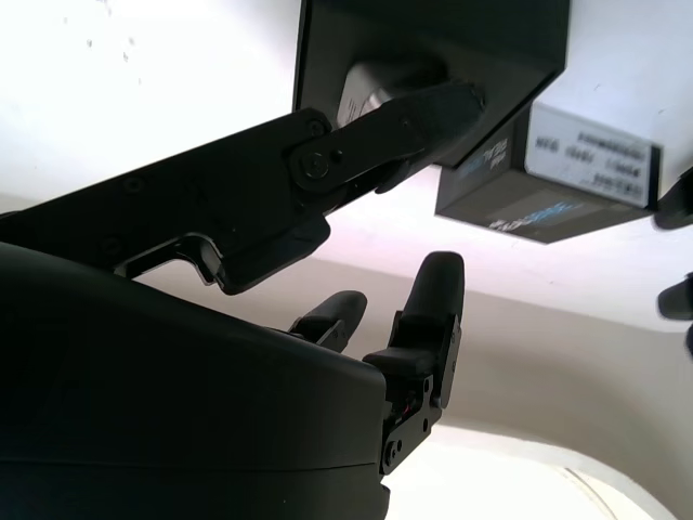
**Question:** If I'm looking through this camera, how far away is the point at 191,108? Reply in plain English.
**Answer:** Approximately 27.7 cm.

**Question:** How far off is the point at 605,148 from whoever took this picture? Reply in plain English.
**Answer:** I'd say 22.6 cm.

**Question:** How far is the point at 448,182 to the point at 230,176? Reply in plain English.
**Answer:** Just about 22.8 cm.

